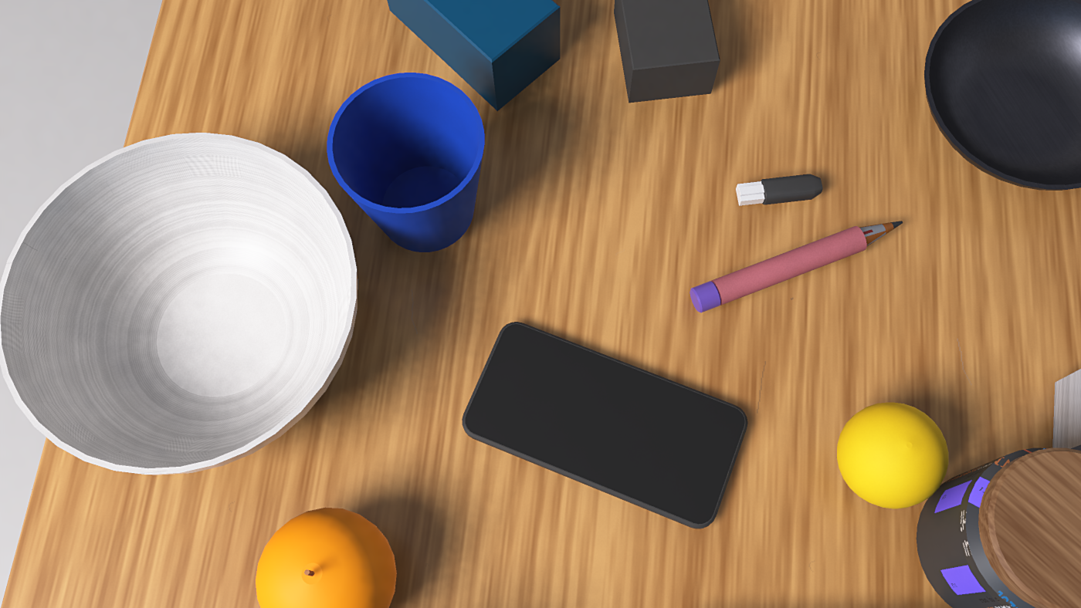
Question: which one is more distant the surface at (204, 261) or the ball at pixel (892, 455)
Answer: the surface at (204, 261)

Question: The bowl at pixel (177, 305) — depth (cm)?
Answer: 59.3 cm

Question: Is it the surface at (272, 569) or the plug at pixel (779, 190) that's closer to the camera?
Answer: the surface at (272, 569)

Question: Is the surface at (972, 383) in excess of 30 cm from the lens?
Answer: yes

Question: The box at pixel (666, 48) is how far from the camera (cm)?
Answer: 60.3 cm

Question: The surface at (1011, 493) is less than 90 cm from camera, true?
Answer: yes

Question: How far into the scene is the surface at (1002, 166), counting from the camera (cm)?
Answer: 60.8 cm

